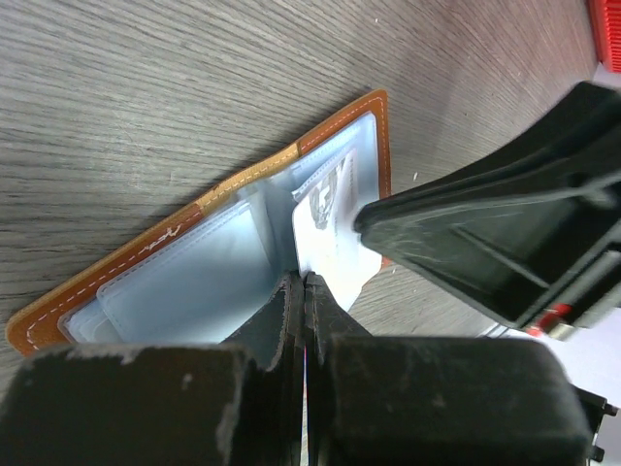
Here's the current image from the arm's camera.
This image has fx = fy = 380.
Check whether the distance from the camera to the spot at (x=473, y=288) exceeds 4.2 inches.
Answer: Yes.
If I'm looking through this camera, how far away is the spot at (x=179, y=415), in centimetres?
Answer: 3.0
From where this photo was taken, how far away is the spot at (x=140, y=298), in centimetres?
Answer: 11.0
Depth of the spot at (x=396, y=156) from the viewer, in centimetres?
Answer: 20.7
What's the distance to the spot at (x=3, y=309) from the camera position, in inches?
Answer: 3.6
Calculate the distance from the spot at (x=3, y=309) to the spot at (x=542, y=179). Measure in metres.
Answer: 0.172
